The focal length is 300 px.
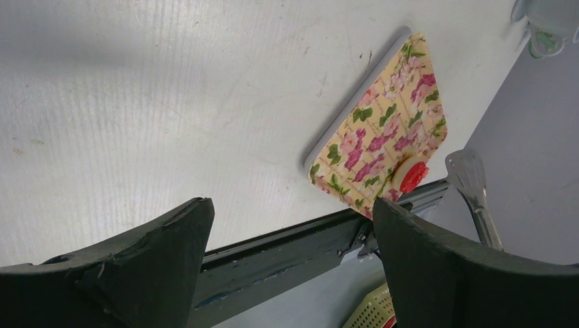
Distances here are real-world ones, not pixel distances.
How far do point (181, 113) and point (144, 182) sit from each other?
6.4cm

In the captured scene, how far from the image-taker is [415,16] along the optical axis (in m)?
0.335

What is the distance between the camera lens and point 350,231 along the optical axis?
0.553 metres

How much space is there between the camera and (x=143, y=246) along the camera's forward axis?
0.086 metres

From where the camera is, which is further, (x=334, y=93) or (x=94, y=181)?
(x=334, y=93)

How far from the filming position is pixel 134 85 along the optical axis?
0.641 ft

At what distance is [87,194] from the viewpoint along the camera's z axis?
21.4 cm

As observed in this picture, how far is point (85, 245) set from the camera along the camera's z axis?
0.234 m

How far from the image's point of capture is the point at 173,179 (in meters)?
0.253

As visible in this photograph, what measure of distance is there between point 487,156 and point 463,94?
28.0 centimetres

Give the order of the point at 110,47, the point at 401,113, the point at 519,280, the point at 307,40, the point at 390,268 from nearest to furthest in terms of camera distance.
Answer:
1. the point at 519,280
2. the point at 390,268
3. the point at 110,47
4. the point at 307,40
5. the point at 401,113

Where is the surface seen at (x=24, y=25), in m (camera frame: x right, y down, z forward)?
(-0.137, -0.072, 0.150)

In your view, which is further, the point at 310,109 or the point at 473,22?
the point at 473,22

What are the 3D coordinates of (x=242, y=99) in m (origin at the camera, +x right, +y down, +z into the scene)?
(-0.044, -0.058, 0.253)

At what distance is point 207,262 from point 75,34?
0.269m

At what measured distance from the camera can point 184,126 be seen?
233 millimetres

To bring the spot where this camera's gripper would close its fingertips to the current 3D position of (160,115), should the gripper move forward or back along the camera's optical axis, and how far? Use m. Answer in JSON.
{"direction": "forward", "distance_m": 0.068}

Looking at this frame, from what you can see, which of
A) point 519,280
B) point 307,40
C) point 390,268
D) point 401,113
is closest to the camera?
point 519,280

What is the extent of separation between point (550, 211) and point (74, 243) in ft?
2.834

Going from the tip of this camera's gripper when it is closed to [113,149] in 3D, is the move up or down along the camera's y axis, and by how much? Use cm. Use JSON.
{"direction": "up", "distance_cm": 3.1}

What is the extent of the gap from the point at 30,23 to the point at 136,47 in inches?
1.95

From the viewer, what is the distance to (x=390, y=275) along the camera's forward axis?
4.81 inches

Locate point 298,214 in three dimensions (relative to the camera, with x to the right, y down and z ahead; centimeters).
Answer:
(0.7, 6.4, 40.6)

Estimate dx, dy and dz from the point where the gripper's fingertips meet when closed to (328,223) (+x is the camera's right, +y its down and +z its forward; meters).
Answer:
(0.059, 0.075, 0.350)

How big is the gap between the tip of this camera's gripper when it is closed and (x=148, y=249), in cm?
7.5

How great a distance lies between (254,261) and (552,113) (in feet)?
2.237

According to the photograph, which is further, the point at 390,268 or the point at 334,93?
the point at 334,93
